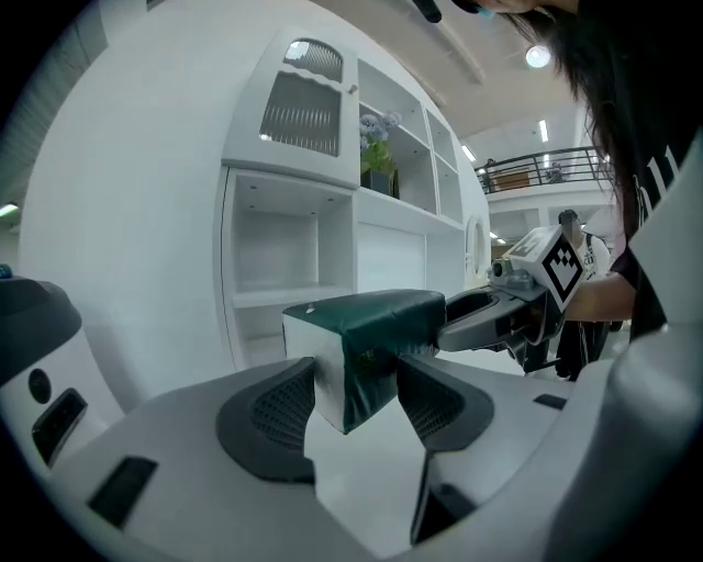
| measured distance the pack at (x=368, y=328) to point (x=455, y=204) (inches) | 38.8 |
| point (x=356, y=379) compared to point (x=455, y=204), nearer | point (x=356, y=379) |
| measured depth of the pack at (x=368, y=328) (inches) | 3.3 |
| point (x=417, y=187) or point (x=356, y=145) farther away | point (x=417, y=187) |
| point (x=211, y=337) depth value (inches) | 13.2 |
